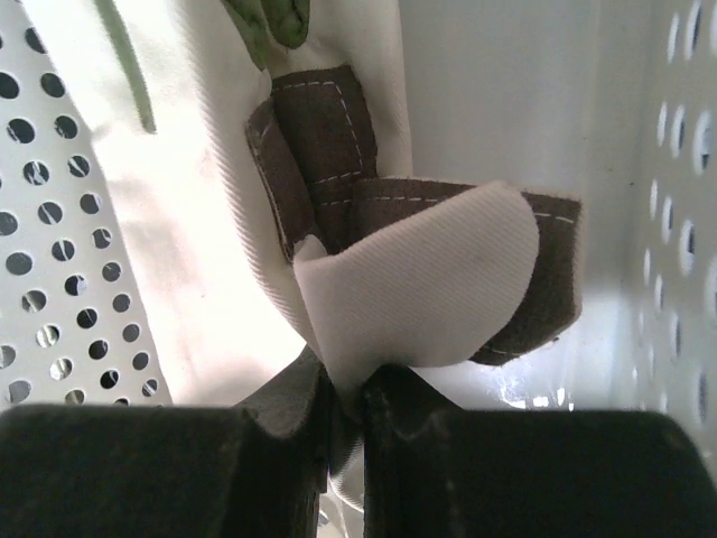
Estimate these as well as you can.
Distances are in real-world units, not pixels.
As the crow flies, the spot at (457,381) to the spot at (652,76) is 4.1 inches.
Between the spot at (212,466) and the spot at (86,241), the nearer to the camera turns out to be the spot at (212,466).
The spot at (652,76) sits 3.9 inches from the camera.
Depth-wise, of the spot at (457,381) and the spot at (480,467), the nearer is the spot at (480,467).
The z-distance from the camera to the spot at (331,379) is 3.7 inches.
